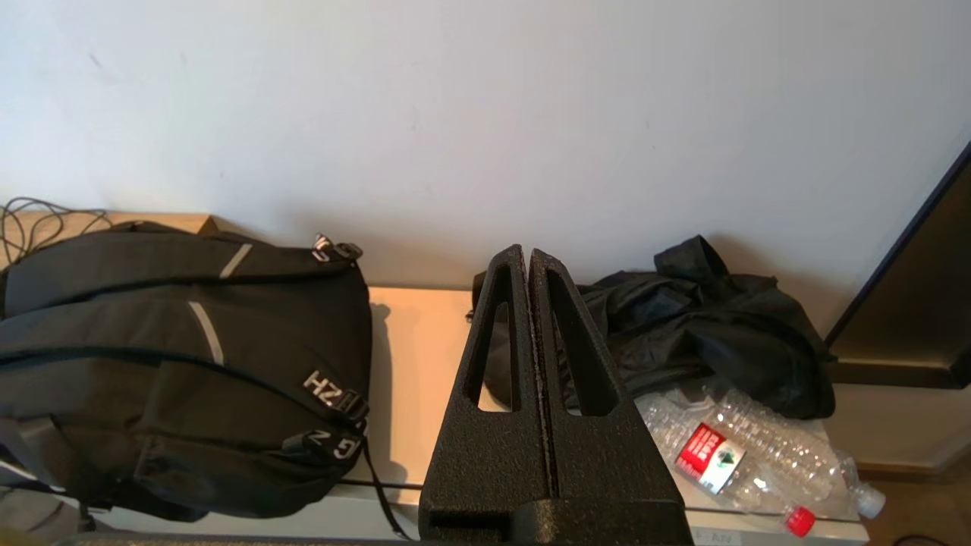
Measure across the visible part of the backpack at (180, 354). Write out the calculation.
Actual size: about 30.9 cm
Edge pixels: (159, 516), (196, 232)
Size in pixels = sqrt((196 - 159)^2 + (516 - 232)^2) = 286 px
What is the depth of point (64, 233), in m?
0.739
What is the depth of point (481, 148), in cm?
63.0
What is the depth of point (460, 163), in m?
0.649
